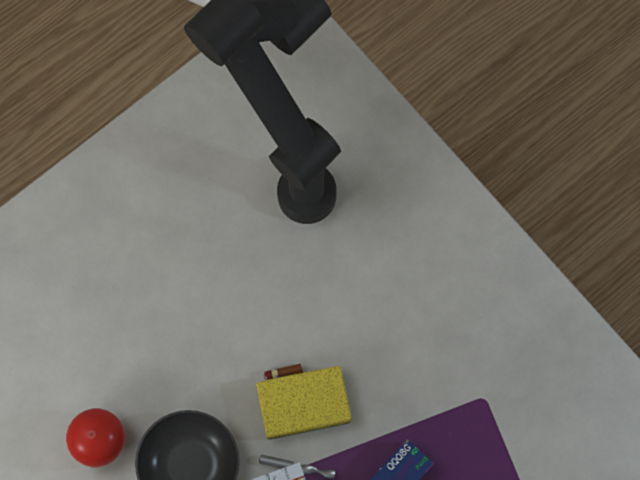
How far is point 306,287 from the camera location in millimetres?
1952

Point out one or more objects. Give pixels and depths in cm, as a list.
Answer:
- sponge [303,402]: 188.1 cm

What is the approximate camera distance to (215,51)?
1.584 meters

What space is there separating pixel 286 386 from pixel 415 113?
1.385 ft

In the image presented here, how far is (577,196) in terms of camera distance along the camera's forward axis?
2677 millimetres

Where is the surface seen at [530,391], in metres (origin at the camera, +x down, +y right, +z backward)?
(0.199, 0.276, -1.916)

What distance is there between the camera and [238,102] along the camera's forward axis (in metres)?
2.016

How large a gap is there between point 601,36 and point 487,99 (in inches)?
9.91

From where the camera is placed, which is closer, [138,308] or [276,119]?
[276,119]

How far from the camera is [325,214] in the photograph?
195.4 centimetres

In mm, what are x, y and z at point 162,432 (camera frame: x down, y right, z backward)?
(249, -204, -1889)

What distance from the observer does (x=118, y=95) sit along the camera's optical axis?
272.8 centimetres

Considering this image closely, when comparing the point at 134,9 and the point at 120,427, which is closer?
the point at 120,427

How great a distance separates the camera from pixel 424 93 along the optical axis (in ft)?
8.946

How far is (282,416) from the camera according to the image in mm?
1877

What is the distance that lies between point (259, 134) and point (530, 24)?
0.933m

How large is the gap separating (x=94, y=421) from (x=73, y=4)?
1.166m

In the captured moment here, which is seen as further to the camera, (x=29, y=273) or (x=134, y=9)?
(x=134, y=9)
